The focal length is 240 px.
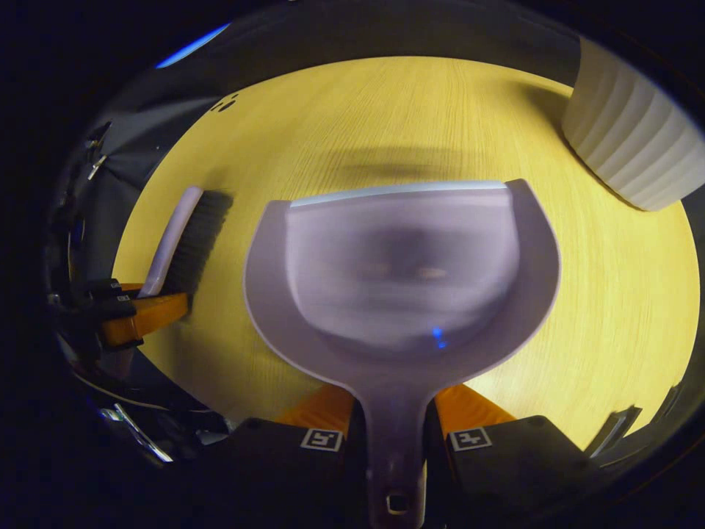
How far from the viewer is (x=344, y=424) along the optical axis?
3.09 inches

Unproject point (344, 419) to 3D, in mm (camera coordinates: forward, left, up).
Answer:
(83, 7, -76)

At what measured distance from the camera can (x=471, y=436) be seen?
5.3 cm

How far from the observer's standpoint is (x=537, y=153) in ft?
0.54

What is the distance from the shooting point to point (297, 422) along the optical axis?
0.261ft

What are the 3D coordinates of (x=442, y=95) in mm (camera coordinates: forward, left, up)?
(217, -104, 258)

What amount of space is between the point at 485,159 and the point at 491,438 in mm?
246

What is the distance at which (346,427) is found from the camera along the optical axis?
2.98 inches

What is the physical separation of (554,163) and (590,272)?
13.7cm

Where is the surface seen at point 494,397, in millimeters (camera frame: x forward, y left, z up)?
(132, -107, -121)

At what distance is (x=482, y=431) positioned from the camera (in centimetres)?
5.4

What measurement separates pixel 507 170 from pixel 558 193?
0.06 metres

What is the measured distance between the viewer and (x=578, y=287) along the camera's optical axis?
0.13 meters

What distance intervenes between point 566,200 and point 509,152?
0.269ft

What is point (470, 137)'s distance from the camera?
19.4 centimetres

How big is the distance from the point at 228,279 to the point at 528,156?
0.36 meters

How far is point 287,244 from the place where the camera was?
18.2 centimetres
